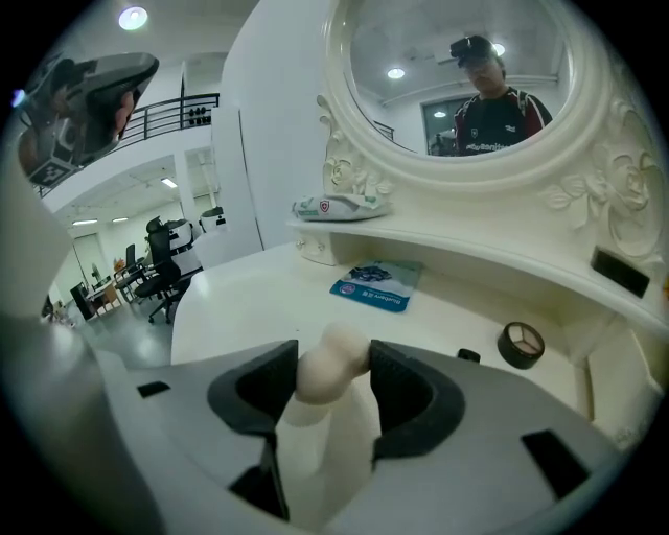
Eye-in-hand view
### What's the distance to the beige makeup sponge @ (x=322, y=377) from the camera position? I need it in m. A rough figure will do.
0.09m

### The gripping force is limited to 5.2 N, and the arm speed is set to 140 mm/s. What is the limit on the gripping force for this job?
5.2 N

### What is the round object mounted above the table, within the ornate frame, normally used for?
It is a mirror, normally used for viewing one's own reflection.

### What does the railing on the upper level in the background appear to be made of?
The railing appears to be made of dark metal.

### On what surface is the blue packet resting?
A white dressing table

